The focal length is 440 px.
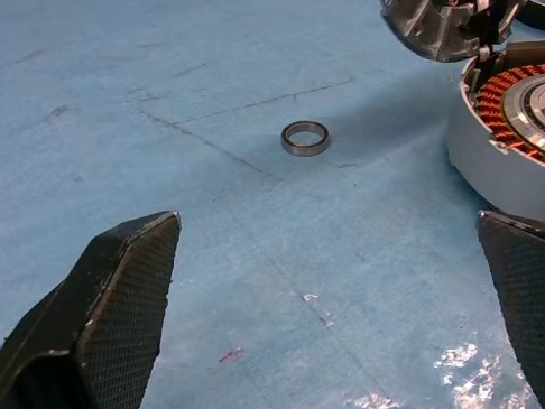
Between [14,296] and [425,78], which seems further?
[425,78]

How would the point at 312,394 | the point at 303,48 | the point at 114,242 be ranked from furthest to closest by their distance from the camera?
1. the point at 303,48
2. the point at 312,394
3. the point at 114,242

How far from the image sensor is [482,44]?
6.62 inches

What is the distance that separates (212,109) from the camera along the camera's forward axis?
0.207 m

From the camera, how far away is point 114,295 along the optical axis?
7.0 cm

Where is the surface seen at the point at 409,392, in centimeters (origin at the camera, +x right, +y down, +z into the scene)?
(3.6, 5.0, 11.6)

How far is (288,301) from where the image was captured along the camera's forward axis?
0.135m

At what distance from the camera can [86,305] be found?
0.066 metres

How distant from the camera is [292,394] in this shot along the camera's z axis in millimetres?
117

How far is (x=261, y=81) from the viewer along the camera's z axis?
0.222 meters

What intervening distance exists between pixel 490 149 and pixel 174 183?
11.4 centimetres

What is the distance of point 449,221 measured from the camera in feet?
0.508

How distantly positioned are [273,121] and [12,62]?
16.2 cm

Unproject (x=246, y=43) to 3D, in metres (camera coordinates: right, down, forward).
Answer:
(-0.015, -0.092, 0.250)

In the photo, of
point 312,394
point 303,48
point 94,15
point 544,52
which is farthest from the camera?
point 94,15

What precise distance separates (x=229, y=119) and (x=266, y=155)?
3.1 cm

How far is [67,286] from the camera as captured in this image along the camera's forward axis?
0.230 feet

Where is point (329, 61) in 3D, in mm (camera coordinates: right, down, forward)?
(30, -77, 233)

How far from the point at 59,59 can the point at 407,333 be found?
0.233m

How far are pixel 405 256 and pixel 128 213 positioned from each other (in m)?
0.099

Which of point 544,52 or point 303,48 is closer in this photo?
point 544,52

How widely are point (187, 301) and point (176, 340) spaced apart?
1.2 cm

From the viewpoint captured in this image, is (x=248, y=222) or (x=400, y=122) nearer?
(x=248, y=222)
